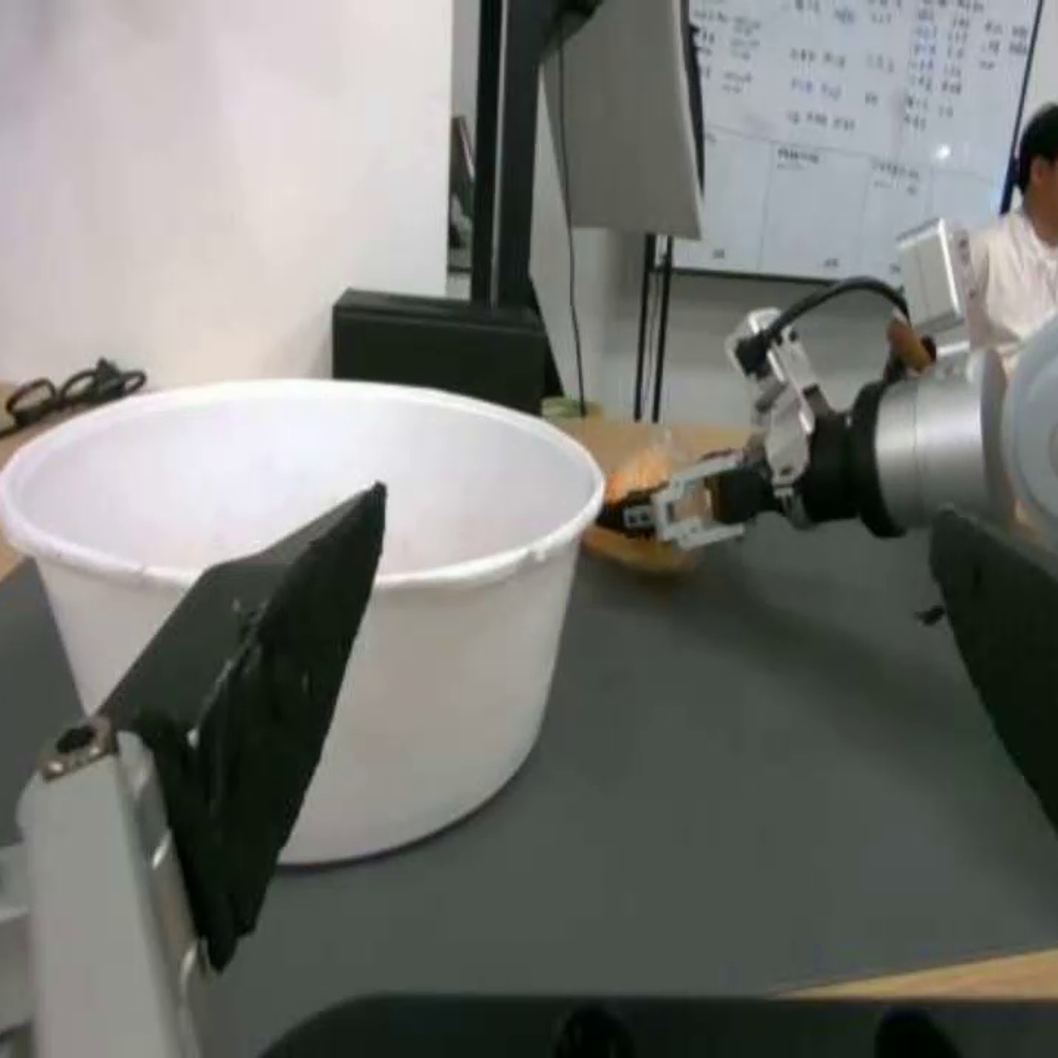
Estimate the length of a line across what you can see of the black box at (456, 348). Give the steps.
True span ≈ 20.5 cm
Edge pixels: (332, 326), (547, 365)
Apparent span = √((547 - 332)² + (365 - 326)²) = 219 px
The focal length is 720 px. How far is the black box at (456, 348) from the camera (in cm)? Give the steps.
Depth = focal length · true span / apparent span = 720 · 20.5 / 219 = 67.4 cm
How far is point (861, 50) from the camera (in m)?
2.828
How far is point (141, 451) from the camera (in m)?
0.336
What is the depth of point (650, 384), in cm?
316.7
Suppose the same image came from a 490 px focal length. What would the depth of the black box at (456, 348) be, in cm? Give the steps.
Depth = focal length · true span / apparent span = 490 · 20.5 / 219 = 45.9 cm
